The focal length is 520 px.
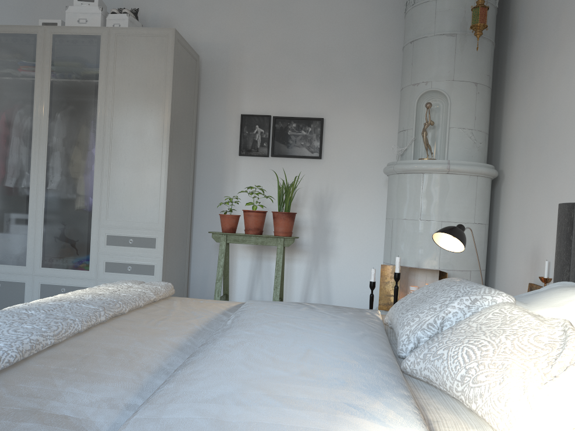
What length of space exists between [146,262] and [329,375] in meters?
2.74

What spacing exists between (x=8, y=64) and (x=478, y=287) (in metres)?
6.43

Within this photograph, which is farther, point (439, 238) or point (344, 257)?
point (344, 257)

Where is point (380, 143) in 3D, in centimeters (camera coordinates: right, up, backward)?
(75, 58, -417)

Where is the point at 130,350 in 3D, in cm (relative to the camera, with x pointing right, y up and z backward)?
(-40, -35, -132)

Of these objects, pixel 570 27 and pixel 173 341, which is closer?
pixel 173 341

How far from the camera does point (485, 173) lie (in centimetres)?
338

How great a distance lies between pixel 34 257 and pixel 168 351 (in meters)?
2.78

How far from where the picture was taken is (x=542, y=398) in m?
0.93

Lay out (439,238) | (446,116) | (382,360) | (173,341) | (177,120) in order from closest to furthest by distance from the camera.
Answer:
(382,360), (173,341), (439,238), (446,116), (177,120)

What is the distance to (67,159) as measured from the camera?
6.17m

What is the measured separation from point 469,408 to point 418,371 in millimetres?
205

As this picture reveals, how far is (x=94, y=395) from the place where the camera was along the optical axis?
1.02 meters

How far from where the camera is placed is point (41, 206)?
3.69m

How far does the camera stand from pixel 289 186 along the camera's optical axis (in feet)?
12.2

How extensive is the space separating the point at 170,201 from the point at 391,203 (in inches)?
61.9

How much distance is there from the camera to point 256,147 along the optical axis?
4.27m

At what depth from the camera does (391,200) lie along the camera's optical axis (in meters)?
3.62

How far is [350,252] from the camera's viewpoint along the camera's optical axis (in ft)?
13.8

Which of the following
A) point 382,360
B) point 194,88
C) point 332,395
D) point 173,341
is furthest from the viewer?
point 194,88

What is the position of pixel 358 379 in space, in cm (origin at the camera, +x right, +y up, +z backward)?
(15, -35, -108)

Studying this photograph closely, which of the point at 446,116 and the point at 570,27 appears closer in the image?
the point at 570,27

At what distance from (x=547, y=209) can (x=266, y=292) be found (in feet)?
7.44
